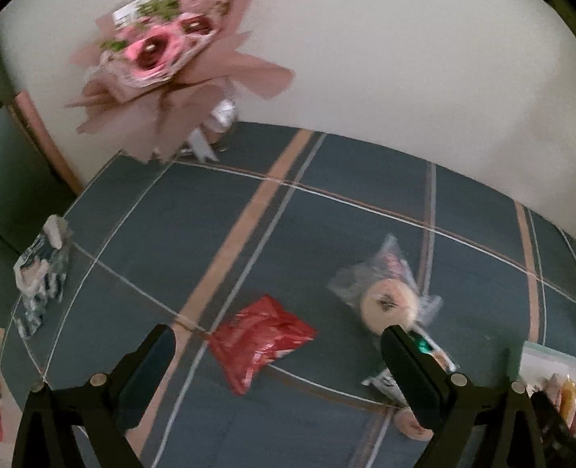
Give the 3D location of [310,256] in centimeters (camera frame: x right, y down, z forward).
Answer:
(2.6, 2.5, 28.0)

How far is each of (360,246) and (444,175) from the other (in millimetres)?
226

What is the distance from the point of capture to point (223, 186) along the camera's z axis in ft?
1.16

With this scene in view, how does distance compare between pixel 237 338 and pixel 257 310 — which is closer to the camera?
pixel 237 338

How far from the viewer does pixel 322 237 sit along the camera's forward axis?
294 mm

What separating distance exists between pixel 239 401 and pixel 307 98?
443mm

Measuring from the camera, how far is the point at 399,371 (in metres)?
0.08

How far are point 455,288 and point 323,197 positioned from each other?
0.684ft

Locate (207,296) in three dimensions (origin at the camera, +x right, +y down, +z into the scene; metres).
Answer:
(-0.088, 0.068, 0.257)

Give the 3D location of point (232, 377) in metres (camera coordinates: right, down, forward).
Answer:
(-0.048, 0.126, 0.189)

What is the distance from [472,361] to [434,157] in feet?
1.07

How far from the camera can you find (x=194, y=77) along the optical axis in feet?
0.75

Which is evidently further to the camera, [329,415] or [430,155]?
[430,155]

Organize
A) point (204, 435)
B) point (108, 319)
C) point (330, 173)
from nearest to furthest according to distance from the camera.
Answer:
1. point (204, 435)
2. point (108, 319)
3. point (330, 173)

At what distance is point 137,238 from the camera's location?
1.016 ft

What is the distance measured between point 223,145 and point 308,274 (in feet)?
0.93

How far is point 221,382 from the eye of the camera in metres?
0.20

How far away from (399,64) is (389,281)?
1.022ft

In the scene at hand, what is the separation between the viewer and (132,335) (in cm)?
22.9

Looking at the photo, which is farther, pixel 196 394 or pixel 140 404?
pixel 196 394

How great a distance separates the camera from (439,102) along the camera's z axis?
29.1 cm

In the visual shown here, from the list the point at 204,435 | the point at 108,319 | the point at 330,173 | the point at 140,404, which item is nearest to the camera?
the point at 140,404

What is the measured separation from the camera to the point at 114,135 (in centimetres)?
23.9
